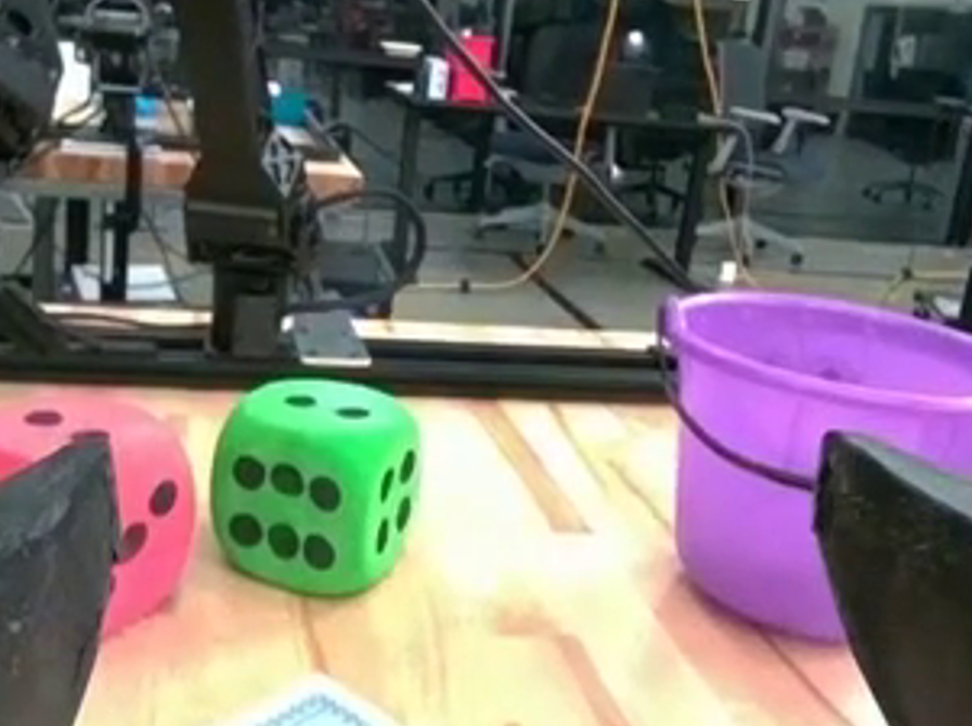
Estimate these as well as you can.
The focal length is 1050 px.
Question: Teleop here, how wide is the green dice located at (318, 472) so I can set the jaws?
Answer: 9.8 cm

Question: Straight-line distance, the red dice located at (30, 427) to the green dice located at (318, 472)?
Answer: Roughly 12.4 cm in a straight line.

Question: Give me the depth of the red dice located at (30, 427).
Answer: It's roughly 44.2 cm from the lens.

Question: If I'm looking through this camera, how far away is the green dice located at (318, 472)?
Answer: 46.5 cm from the camera.

